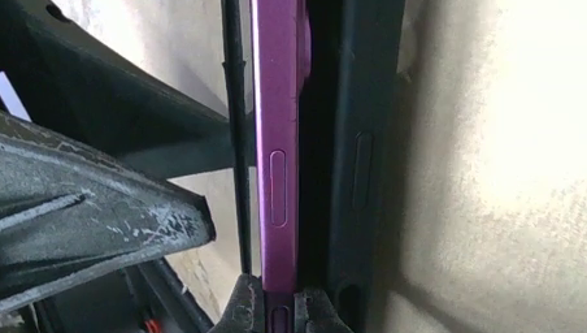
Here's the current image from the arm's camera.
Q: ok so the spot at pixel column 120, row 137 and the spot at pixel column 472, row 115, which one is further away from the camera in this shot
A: the spot at pixel column 120, row 137
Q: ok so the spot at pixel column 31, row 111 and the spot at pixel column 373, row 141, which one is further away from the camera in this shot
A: the spot at pixel column 31, row 111
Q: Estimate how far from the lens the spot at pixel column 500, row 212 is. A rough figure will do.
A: 0.11 metres
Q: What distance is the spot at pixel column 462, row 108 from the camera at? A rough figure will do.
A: 0.11 metres
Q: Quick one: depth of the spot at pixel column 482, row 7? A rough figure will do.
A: 0.10 metres
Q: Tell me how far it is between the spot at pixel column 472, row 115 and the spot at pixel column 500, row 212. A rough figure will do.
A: 0.02 metres
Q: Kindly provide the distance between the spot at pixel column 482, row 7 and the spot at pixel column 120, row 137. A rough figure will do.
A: 0.14 metres
